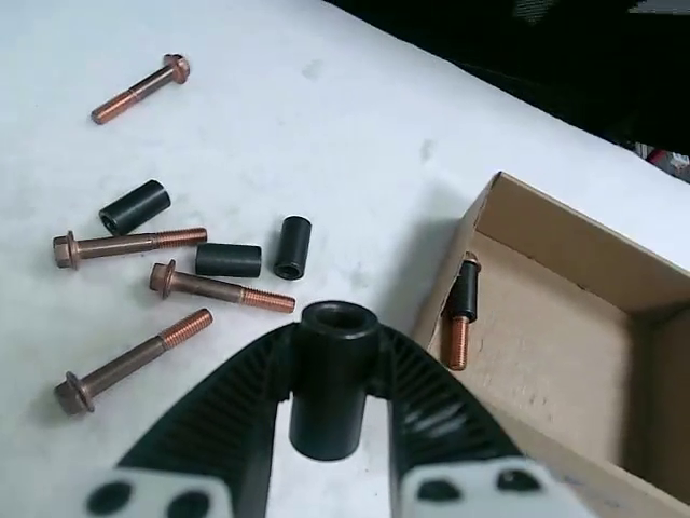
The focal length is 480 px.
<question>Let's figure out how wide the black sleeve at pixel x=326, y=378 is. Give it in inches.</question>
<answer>It's about 0.7 inches across.</answer>
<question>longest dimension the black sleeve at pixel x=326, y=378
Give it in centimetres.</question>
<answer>4.4 centimetres, roughly.</answer>
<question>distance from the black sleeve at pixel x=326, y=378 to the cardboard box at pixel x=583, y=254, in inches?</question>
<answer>Looks like 9.6 inches.</answer>
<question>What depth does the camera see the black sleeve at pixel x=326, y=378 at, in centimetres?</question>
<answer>It's 12.1 centimetres away.</answer>
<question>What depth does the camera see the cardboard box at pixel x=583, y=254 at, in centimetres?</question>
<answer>30.8 centimetres or so.</answer>
